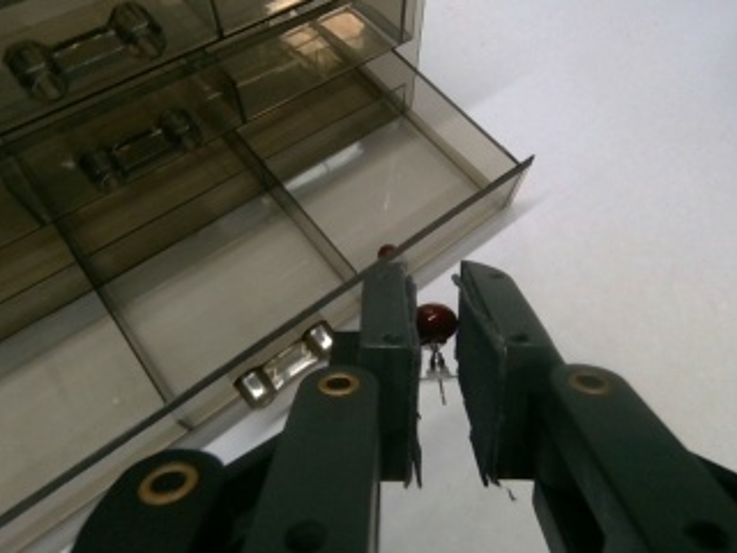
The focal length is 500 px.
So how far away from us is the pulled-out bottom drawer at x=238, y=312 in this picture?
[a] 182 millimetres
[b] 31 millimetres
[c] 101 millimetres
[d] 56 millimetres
[a] 182 millimetres
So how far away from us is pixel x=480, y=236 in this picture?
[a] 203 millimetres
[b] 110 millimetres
[a] 203 millimetres
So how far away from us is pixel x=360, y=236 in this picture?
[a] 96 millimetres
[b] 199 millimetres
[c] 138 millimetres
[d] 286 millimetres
[b] 199 millimetres
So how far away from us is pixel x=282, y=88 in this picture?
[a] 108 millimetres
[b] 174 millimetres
[b] 174 millimetres
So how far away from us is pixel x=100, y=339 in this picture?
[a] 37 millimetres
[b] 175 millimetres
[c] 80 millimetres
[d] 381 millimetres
[b] 175 millimetres
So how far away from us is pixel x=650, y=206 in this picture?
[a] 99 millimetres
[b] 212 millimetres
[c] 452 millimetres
[b] 212 millimetres
